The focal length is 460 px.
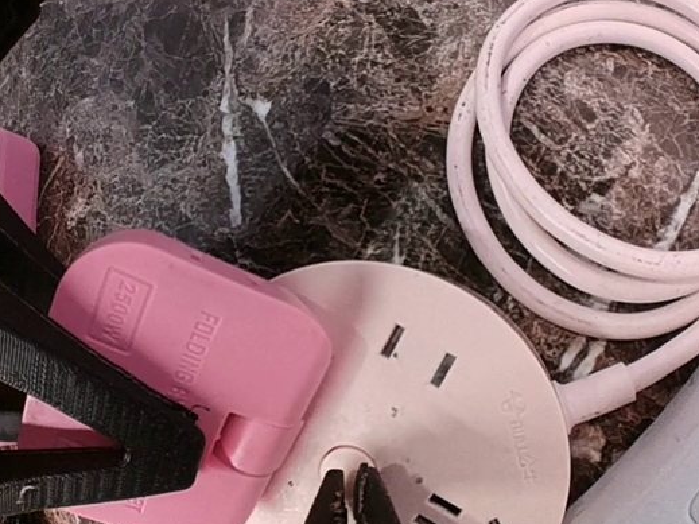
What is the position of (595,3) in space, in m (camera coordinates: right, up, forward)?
(0.074, 0.077, 0.109)

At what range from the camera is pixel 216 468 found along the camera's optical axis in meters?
0.086

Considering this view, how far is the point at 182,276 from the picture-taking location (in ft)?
0.251

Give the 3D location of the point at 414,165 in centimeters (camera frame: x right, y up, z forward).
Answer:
(1.9, 2.8, 13.1)

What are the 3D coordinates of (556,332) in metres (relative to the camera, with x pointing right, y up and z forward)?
(0.055, -0.019, 0.113)

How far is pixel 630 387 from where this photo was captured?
9.2 centimetres

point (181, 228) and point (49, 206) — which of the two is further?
point (49, 206)

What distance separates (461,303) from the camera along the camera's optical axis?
0.094 metres

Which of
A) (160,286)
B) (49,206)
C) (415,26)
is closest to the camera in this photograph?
(160,286)

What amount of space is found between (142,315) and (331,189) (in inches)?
3.05

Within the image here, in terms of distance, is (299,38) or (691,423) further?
(299,38)

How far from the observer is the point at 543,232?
10.9cm

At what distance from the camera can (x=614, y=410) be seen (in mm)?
105

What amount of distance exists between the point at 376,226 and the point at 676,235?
3.40 inches

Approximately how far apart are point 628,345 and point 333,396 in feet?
0.255

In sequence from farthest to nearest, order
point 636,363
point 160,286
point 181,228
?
1. point 181,228
2. point 636,363
3. point 160,286

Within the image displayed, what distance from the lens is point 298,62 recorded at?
148 millimetres

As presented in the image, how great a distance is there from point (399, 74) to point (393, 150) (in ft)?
0.083

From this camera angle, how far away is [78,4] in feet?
0.671

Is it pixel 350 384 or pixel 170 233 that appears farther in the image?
pixel 170 233

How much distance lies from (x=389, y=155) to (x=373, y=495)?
0.093 m

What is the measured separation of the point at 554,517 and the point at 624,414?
4.1 cm

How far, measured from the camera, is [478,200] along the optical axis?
12.3 cm
